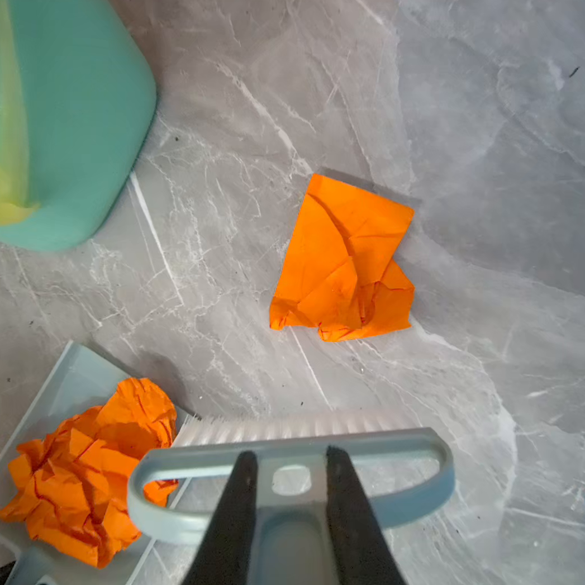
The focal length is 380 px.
The orange paper scrap at <344, 290>: how wide? Answer in a sentence. Answer: I'd put it at 9.1 centimetres.
Judging from the image, how far is the small orange scrap at <72, 469> from the orange paper scrap at <344, 290>? Tell me briefly. Answer: Looks like 20.9 centimetres.
Give me the range from the camera to the small orange scrap at <72, 469>. Tell me briefly. Answer: 24.7 centimetres.
